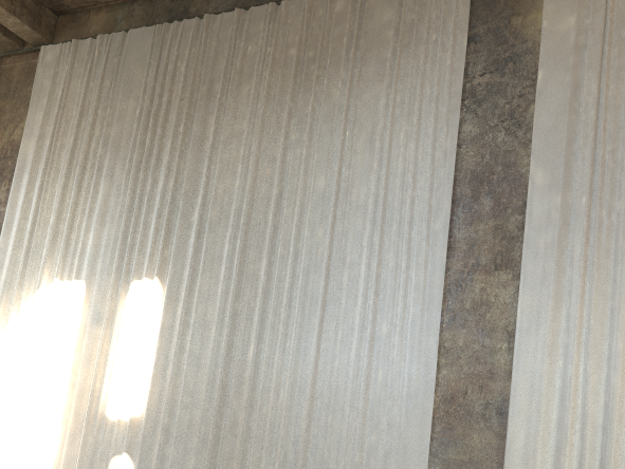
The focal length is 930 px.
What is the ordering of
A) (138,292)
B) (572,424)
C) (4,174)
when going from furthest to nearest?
1. (4,174)
2. (138,292)
3. (572,424)

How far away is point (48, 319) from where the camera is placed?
13.9 meters

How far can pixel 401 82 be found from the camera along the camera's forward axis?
1246 cm

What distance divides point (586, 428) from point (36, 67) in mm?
11226

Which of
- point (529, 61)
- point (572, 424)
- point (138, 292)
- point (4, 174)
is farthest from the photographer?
point (4, 174)

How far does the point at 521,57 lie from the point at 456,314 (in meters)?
3.39

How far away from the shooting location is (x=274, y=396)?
11715 mm

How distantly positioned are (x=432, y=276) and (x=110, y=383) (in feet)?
16.2

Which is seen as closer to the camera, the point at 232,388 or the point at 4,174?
the point at 232,388

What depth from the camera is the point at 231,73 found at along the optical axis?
13.9 m

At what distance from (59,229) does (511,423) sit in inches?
309

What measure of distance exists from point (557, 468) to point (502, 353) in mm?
1492

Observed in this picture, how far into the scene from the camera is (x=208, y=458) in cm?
1180

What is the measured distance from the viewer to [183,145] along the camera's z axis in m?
13.9

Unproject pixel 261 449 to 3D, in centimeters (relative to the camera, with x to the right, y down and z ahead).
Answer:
(-64, 272, 1158)

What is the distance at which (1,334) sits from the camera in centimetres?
1442

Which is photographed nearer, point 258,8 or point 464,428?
point 464,428

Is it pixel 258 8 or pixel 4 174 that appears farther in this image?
pixel 4 174

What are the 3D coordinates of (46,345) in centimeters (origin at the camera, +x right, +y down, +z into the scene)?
(-402, 168, 1381)

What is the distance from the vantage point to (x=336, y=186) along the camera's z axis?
12.3 m

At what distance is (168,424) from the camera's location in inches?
486

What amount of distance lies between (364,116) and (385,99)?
36 centimetres

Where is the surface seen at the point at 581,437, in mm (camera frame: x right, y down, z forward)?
(2860, 2172, 9867)
